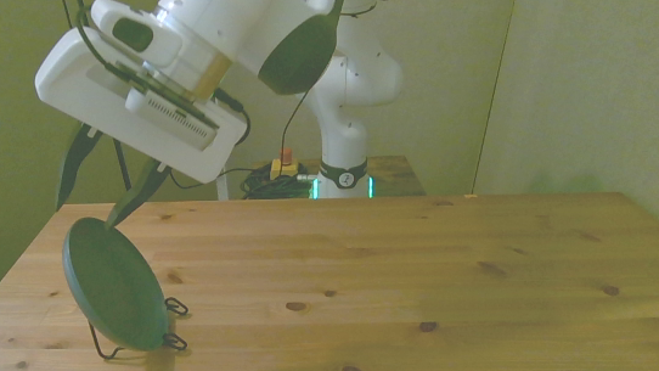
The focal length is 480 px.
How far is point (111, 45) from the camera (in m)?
0.41
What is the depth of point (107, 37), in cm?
40.2
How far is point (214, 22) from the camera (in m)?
0.42
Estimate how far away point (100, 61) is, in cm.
41.9
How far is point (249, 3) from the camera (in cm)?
41.9
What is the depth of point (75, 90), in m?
0.42
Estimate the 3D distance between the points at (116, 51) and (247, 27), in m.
0.12
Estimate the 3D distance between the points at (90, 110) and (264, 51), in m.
0.19
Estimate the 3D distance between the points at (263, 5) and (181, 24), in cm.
7.7
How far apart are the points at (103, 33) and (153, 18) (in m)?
0.05
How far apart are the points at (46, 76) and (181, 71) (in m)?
0.11
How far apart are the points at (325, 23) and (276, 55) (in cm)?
6.1
